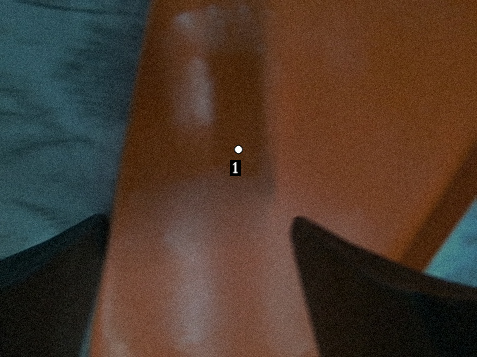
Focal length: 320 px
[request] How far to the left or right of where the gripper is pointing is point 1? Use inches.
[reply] right 0.7 in
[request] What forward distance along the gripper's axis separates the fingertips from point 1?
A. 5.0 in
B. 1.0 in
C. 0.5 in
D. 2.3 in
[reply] B.
